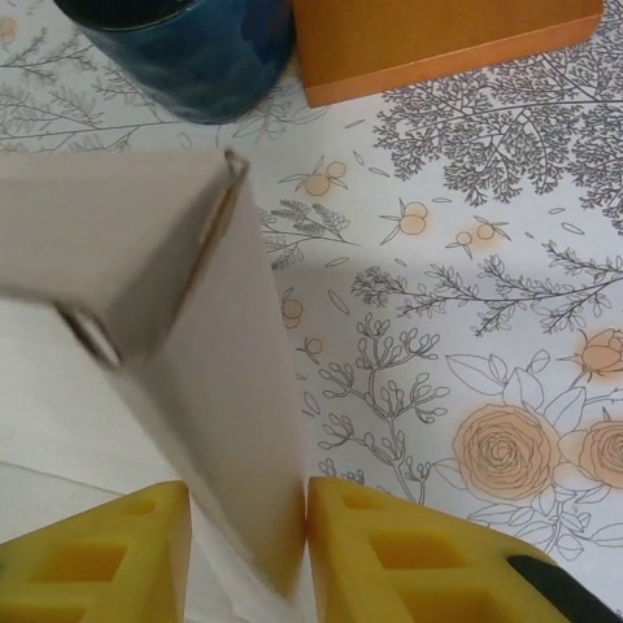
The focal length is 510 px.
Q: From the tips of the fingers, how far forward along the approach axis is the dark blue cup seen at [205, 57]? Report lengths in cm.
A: about 15 centimeters
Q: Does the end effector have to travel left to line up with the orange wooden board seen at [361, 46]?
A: no
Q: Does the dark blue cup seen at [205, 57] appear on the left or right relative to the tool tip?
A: left
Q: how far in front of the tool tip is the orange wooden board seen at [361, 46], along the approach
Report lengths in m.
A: about 0.18 meters
